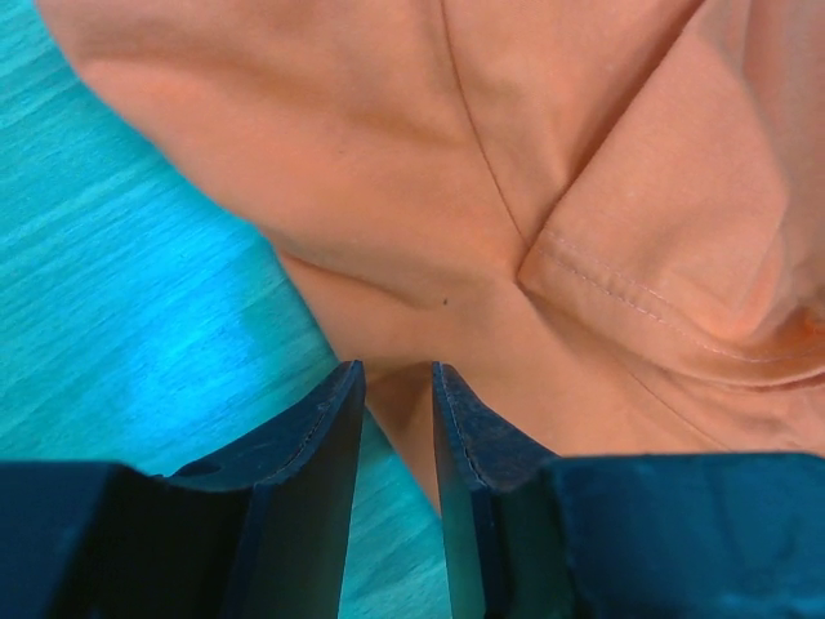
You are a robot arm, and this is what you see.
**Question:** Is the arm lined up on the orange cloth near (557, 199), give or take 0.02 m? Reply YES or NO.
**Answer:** NO.

